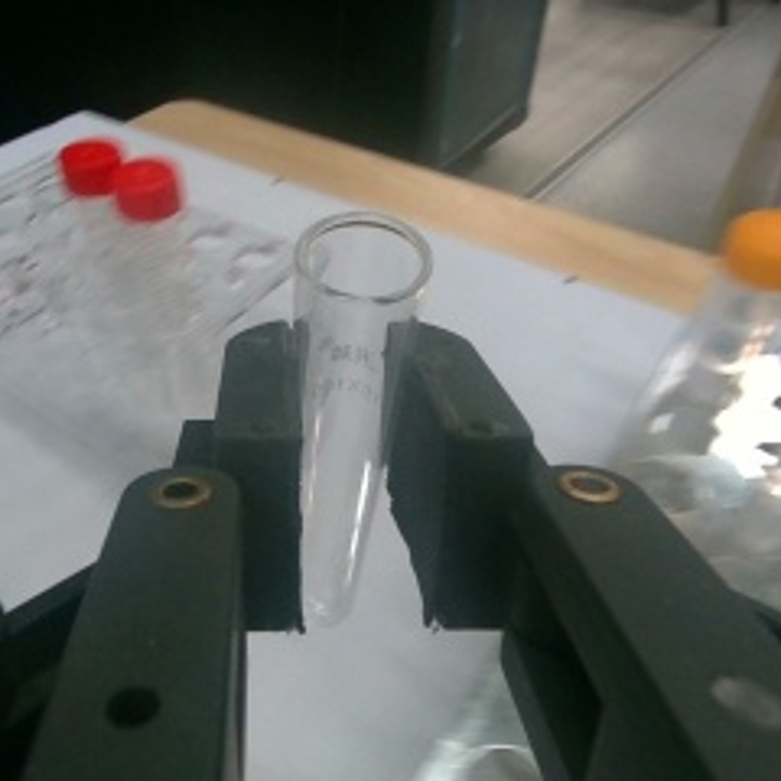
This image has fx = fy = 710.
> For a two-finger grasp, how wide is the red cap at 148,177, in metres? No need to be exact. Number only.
0.02
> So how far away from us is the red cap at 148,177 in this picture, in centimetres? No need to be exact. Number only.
21
